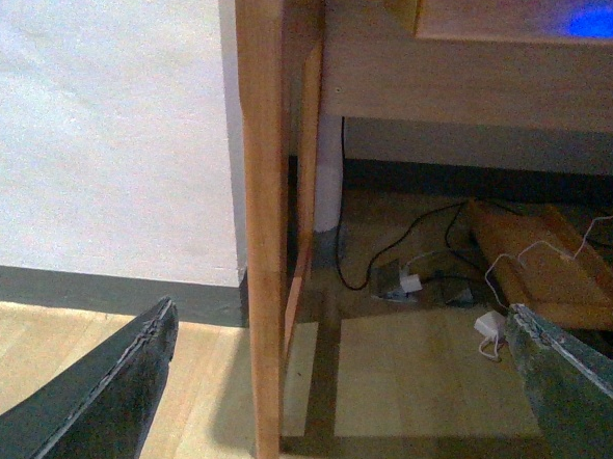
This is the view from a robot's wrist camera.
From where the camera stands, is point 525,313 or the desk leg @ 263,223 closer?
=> Comparing point 525,313 and the desk leg @ 263,223, the smaller distance from the camera belongs to point 525,313.
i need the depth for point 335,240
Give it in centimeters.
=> Along the camera's viewing axis, point 335,240 is 101.7 cm out.
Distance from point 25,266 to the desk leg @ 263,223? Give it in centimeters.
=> A straight line from the desk leg @ 263,223 to point 25,266 would be 69.1 cm long.
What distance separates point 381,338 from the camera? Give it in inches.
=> Point 381,338 appears at a camera distance of 35.3 in.
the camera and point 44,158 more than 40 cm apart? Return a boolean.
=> True
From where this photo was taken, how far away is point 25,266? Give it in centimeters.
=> From the lens, point 25,266 is about 83.7 cm away.
